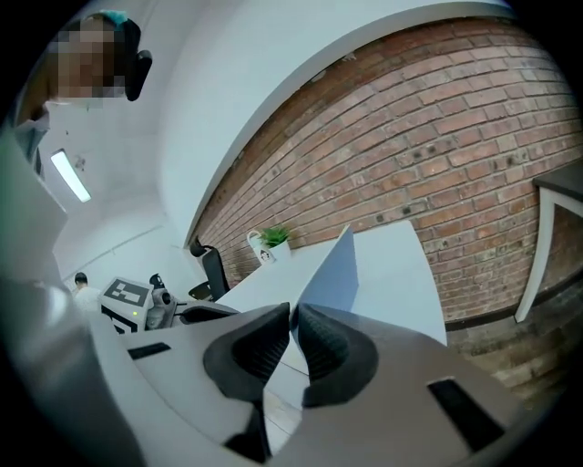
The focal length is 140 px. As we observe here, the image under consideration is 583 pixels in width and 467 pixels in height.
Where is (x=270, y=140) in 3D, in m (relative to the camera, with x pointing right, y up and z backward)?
(-0.120, 0.510, -0.653)

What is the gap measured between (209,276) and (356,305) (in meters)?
1.45

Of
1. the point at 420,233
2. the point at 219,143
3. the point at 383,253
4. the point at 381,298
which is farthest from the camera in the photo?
the point at 219,143

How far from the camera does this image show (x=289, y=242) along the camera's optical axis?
0.88 metres

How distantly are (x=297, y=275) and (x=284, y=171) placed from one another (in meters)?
0.52

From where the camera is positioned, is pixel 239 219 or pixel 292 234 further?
pixel 239 219

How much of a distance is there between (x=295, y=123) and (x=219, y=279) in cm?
127.4

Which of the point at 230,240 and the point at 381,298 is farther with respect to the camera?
the point at 230,240

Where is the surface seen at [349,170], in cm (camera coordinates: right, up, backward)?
(23.4, 26.8, -51.8)

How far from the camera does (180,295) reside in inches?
92.31

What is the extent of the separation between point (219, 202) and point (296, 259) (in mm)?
945

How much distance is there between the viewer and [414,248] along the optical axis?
305mm

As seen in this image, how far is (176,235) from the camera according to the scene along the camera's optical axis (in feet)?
8.44

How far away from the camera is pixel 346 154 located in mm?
496

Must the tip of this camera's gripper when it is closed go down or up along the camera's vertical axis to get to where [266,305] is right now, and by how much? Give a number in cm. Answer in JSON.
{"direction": "down", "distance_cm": 17.6}

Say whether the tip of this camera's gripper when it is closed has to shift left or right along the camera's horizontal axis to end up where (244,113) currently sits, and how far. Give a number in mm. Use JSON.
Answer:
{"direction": "left", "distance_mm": 218}

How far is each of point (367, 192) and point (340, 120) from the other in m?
0.32

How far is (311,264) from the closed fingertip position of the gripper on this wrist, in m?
0.47

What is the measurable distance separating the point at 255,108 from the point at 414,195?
743 mm

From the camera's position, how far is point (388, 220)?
507mm

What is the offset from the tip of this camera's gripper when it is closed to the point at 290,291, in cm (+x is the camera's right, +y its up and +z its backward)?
(-0.1, -13.4, -33.5)

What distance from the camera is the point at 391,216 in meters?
0.49

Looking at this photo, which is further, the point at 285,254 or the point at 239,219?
the point at 239,219

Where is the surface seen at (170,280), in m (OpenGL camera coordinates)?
(-2.592, -0.965, -2.311)

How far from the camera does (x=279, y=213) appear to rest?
82.7 cm

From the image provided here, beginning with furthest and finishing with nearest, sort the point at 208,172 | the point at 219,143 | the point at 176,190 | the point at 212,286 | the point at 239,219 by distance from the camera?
the point at 176,190, the point at 212,286, the point at 239,219, the point at 208,172, the point at 219,143

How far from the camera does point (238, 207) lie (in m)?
1.04
